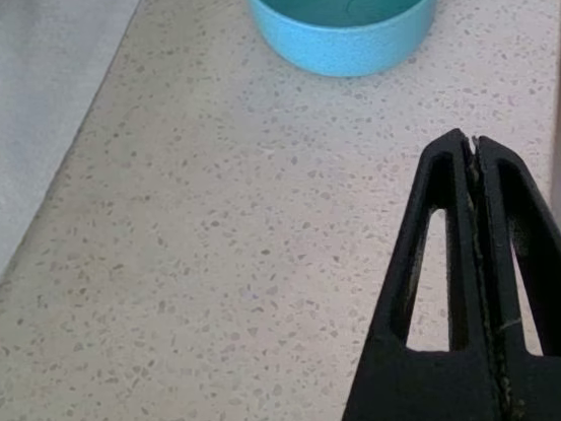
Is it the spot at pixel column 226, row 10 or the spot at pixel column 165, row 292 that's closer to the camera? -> spot at pixel column 165, row 292
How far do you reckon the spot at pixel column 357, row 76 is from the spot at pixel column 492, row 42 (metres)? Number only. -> 0.083
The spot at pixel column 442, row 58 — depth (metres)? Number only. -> 0.369
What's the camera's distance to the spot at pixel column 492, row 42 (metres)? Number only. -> 0.369
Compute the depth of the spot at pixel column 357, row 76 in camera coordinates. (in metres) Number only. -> 0.370
